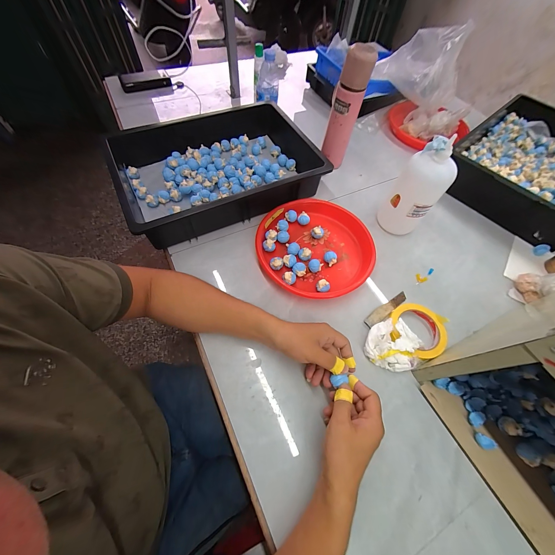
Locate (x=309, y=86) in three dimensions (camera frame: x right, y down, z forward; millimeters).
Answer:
(121, -720, 911)

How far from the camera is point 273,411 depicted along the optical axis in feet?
1.278

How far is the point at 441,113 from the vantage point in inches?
29.03

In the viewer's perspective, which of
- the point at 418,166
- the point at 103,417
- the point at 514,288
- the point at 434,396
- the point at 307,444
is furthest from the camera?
the point at 514,288

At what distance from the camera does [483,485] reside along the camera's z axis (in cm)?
35.6

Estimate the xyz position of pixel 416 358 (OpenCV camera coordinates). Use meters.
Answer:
(0.247, 0.144, 0.428)

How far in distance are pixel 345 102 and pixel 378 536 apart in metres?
0.773

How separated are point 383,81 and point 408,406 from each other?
90.1 centimetres

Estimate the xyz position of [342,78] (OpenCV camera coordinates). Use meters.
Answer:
(0.139, -0.422, 0.514)

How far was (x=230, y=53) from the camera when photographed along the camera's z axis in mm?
735

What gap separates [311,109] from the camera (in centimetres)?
92.3

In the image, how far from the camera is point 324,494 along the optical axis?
293 millimetres

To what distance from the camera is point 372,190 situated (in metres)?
0.656

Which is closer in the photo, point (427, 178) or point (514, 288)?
point (427, 178)

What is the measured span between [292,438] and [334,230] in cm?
42.4

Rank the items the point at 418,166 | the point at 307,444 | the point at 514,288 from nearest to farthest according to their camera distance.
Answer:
the point at 307,444 → the point at 418,166 → the point at 514,288

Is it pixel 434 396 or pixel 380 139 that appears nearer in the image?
pixel 434 396

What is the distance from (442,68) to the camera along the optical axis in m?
0.659

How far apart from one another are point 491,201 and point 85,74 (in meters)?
1.975

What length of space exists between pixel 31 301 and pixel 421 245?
68.6 centimetres

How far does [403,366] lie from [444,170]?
37.1 cm

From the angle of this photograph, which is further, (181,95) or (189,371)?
(181,95)

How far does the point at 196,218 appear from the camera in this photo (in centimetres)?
48.0
